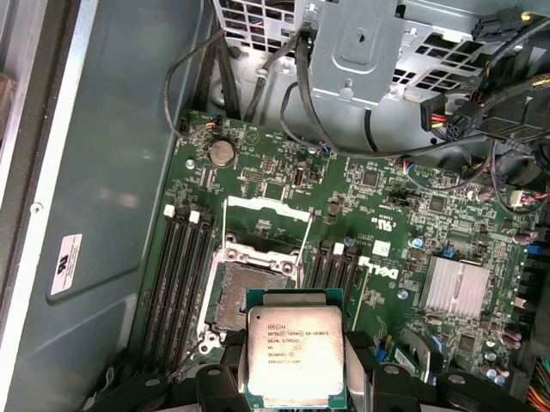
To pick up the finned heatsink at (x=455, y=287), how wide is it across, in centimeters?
I'd estimate 4.6 centimeters.
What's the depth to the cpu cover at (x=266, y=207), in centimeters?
That's 27.9 centimeters.
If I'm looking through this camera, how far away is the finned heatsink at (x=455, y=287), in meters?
I'd estimate 0.267 meters.
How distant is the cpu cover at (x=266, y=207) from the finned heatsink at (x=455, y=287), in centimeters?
Close to 16.3 centimeters.
